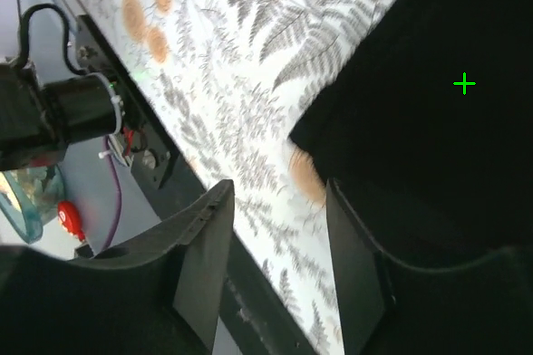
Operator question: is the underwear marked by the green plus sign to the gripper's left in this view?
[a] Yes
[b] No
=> b
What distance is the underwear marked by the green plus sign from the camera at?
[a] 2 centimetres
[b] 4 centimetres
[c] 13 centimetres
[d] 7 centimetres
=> c
